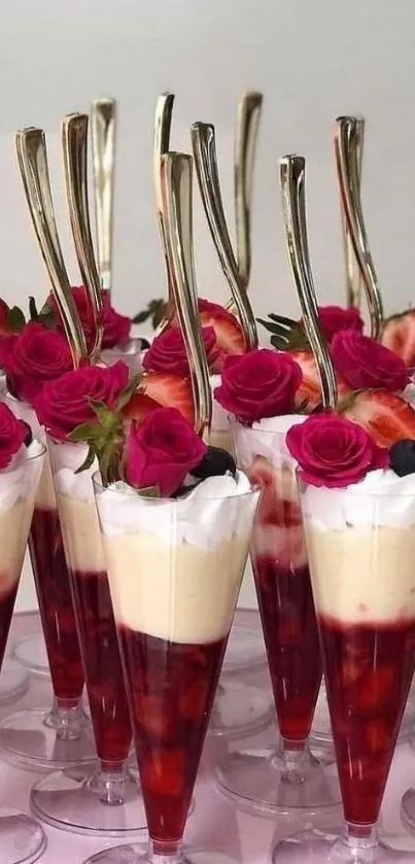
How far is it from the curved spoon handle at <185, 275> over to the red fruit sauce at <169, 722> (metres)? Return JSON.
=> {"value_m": 0.159}
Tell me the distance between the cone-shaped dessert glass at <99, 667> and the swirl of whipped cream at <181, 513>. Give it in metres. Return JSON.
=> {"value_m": 0.115}
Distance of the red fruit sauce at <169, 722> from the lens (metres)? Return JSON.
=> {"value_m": 0.698}
